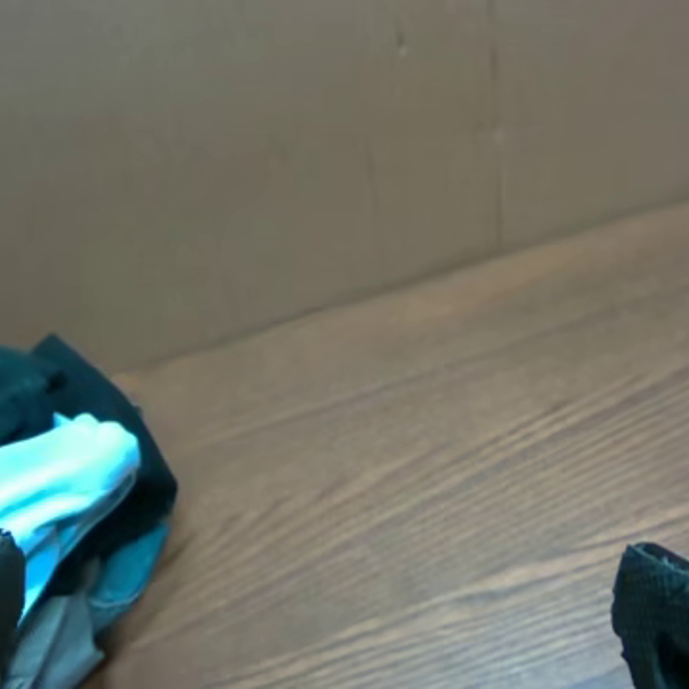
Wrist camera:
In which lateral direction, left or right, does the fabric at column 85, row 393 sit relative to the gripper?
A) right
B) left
B

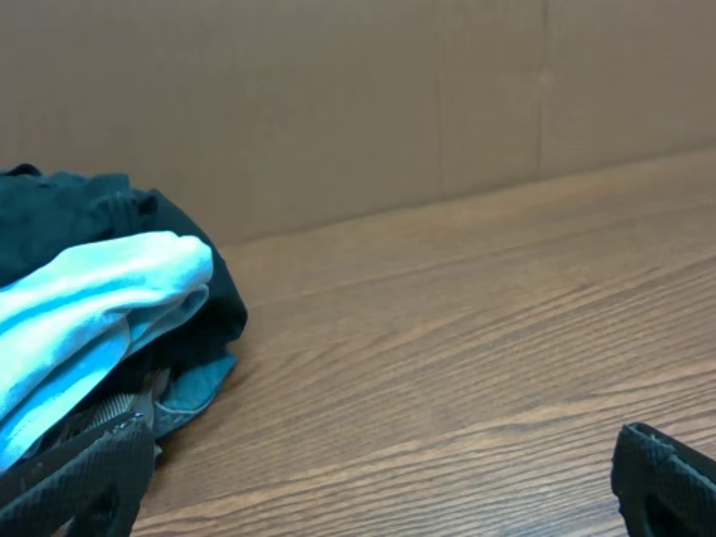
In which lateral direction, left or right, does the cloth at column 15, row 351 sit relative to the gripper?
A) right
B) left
B

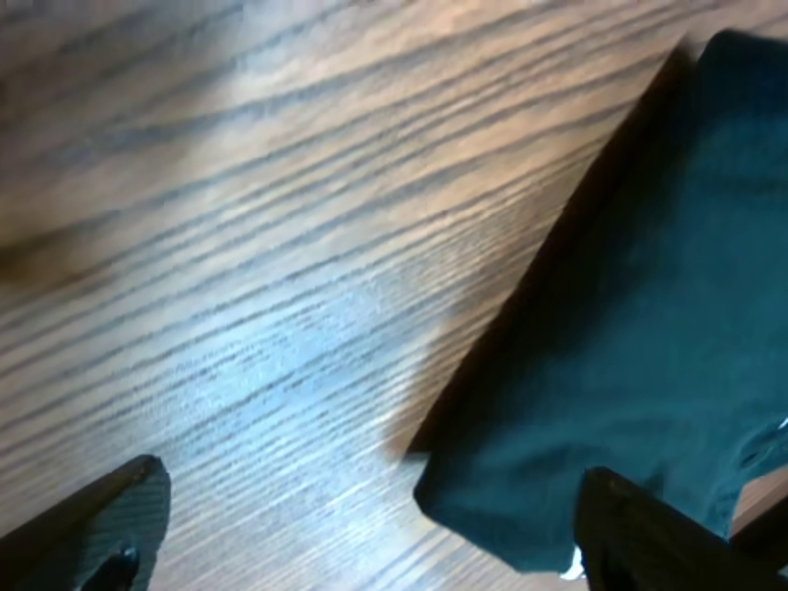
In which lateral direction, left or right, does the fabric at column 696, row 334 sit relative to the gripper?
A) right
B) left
A

